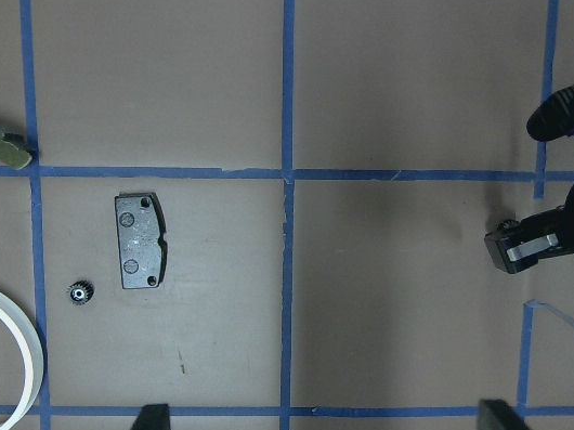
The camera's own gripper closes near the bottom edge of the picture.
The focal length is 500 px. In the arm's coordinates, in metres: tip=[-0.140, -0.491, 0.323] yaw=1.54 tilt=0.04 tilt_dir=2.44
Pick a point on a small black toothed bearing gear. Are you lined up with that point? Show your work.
Small black toothed bearing gear: pixel (81, 289)
Going straight down, the gripper lands at: (288, 263)
Gap right in the picture: about -0.197 m
Gap up in the picture: about -0.020 m
Picture right, in the arm's axes = (cos(yaw), sin(yaw)) = (cos(1.54), sin(1.54)) = (0.031, 1.000)
Picture up, in the arm's axes = (-sin(yaw), cos(yaw)) = (-1.000, 0.031)
Move = gap right * picture right + gap up * picture up = -0.197 * (0.031, 1.000) + (-0.020) * (-1.000, 0.031) = (0.014, -0.198) m
New position = tip + move = (-0.140, -0.491) + (0.014, -0.198) = (-0.126, -0.689) m
Distance to move = sqrt(0.014^2 + (-0.198)^2) = 0.198 m
Lined up (within 0.02 m)? 0.198 >= 0.02, so no
